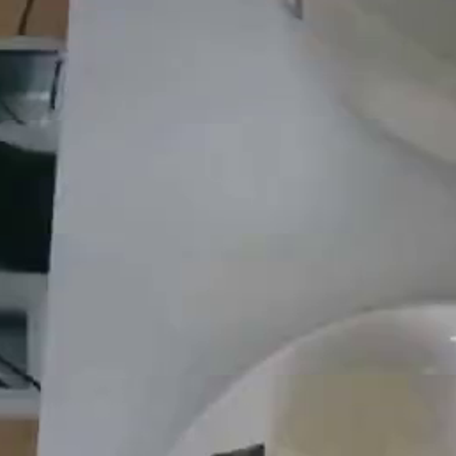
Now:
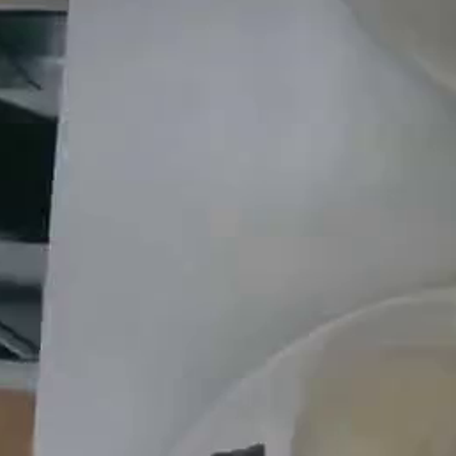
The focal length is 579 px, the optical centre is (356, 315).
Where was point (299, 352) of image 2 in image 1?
[272, 373]
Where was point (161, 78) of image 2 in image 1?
[144, 131]
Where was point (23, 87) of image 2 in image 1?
[9, 123]
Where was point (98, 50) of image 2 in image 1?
[86, 106]
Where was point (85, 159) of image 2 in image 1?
[77, 204]
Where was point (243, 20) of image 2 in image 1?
[216, 78]
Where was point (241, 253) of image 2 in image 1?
[219, 286]
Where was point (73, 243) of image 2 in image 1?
[67, 280]
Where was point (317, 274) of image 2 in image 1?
[287, 303]
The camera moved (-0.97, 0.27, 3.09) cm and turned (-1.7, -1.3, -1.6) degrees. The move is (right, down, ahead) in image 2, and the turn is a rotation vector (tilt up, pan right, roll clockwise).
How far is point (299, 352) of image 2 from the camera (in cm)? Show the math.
Match in image 1: (272, 373)
Lens distortion: small
With the camera's turn undone = (272, 373) rotated by (1.7, 1.3, 1.6) degrees = (284, 353)
Parallax in x = 284 - 299 = -15 px
Pixels from centre = 284 - 356 = -72 px
Depth = (focal length * move right - pixels from centre * move ahead) / parallax = (579 * (-0.97) - (-72) * 3.09) / (-15) = (-561.63 - (-222.48)) / (-15) = -339.15 / (-15) = 22.6 cm
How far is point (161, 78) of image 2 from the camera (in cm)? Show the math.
Match in image 1: (144, 131)
Lens distortion: small
With the camera's turn undone = (144, 131) rotated by (1.7, 1.3, 1.6) degrees = (162, 108)
Parallax in y = 108 - 78 = 30 px
Pixels from centre = 108 - 315 = -207 px
Depth = (focal length * move down - pixels from centre * move ahead) / parallax = (579 * 0.27 - (-207) * 3.09) / 30 = (156.33 - (-639.63)) / 30 = 795.96 / 30 = 26.5 cm
